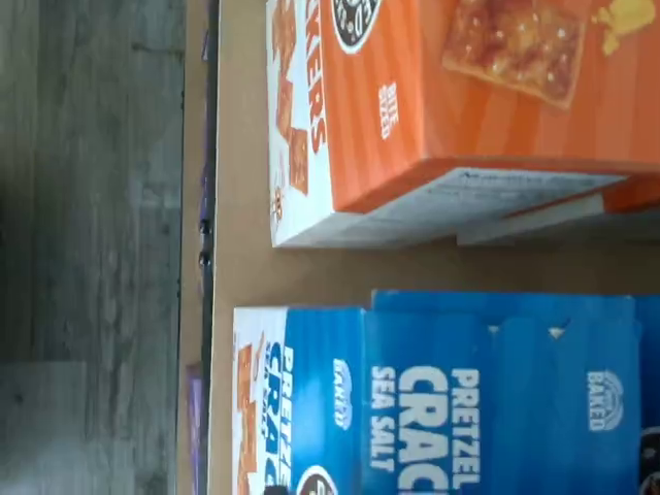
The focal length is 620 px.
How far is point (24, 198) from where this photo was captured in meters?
0.98

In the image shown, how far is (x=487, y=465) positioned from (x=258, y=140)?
0.822 ft

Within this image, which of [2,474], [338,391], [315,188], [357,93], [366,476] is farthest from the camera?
[2,474]

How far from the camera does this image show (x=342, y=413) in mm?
145

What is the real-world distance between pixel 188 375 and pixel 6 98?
1.717ft

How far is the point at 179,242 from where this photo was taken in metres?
1.04

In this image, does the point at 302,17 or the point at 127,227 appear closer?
the point at 302,17

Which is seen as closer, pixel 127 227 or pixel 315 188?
pixel 315 188

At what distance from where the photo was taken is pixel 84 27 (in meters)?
1.03

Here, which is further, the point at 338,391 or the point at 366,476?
the point at 338,391

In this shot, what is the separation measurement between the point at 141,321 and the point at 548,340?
945 millimetres

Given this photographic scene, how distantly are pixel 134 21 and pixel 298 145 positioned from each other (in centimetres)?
92.3

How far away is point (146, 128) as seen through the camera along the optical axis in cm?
104.1

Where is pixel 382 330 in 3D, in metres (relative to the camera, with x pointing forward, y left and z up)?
(0.132, -0.009, -0.015)

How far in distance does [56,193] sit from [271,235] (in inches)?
30.43

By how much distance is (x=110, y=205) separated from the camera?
1.01 m

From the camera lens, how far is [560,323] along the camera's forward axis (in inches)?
5.60

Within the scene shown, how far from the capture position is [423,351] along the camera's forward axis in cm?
13.3

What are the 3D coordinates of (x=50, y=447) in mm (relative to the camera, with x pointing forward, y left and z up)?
(953, 440, -286)

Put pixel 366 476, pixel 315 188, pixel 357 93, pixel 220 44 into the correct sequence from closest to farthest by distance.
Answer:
pixel 366 476 → pixel 357 93 → pixel 315 188 → pixel 220 44

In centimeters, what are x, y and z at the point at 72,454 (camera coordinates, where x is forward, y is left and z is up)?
(96.1, 40.8, -30.0)

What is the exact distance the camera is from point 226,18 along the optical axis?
13.70 inches

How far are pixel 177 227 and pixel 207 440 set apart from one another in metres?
0.75
